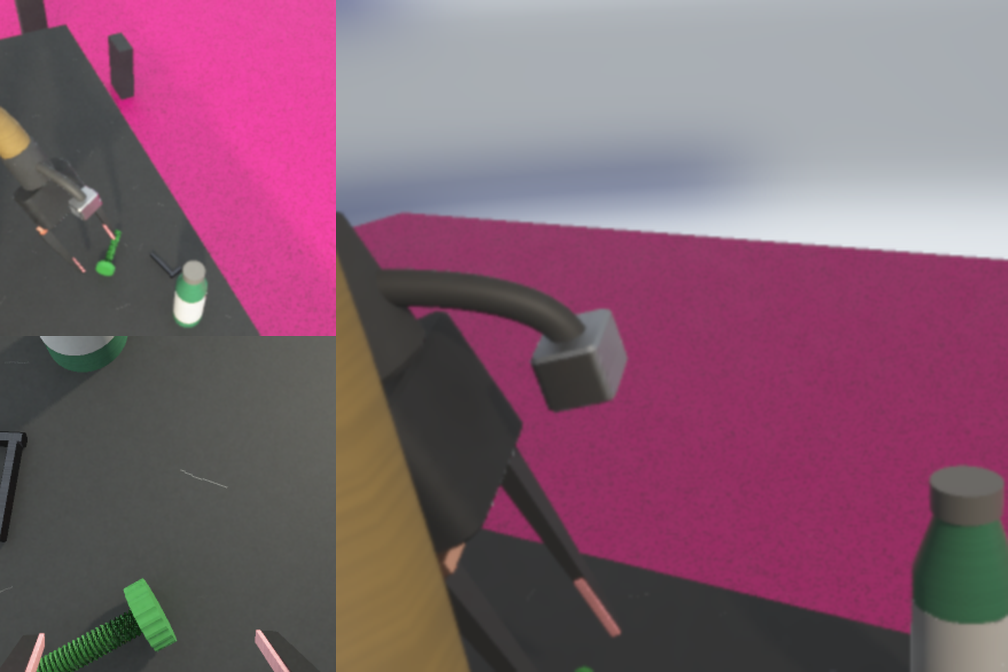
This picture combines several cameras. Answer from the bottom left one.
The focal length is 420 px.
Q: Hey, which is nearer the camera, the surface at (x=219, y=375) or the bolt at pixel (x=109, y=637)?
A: bolt at pixel (x=109, y=637)
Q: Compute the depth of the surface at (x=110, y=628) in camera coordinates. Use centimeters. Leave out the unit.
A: 17.0
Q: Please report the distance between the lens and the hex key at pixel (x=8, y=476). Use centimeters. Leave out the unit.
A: 20.1
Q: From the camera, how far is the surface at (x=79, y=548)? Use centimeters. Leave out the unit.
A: 19.8
